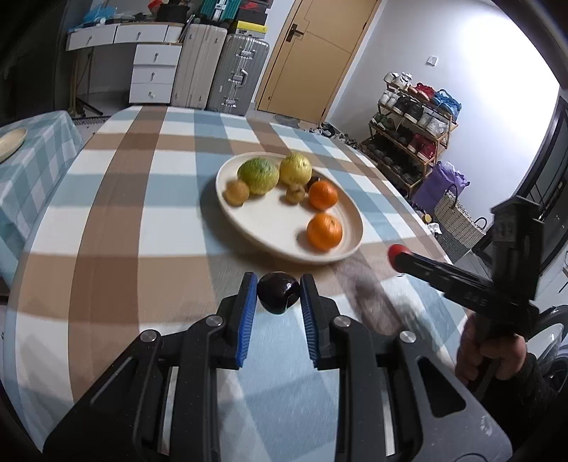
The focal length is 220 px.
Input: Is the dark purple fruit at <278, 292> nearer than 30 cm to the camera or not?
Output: yes
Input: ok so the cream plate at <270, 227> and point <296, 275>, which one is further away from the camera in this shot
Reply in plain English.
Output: Looks like the cream plate at <270, 227>.
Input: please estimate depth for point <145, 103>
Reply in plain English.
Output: 130.7 cm.
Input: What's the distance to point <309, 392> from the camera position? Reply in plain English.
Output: That's 13.3 cm.
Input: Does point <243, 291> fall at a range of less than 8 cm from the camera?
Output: no
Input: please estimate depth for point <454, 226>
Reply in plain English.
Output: It's 88.7 cm away.
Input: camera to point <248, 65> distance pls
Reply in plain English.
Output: It's about 134.9 cm away.
